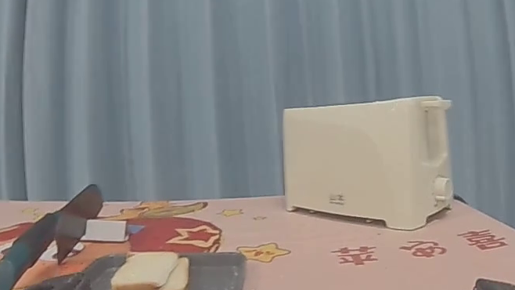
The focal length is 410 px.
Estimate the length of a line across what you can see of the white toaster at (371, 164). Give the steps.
True size ≈ 23.4 cm
Edge pixels: (284, 168), (449, 161)
Size in pixels = sqrt((449 - 284)^2 + (168 - 161)^2) = 165 px
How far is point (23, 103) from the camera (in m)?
1.17
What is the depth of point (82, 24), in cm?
120.7
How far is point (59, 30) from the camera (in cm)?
123.1
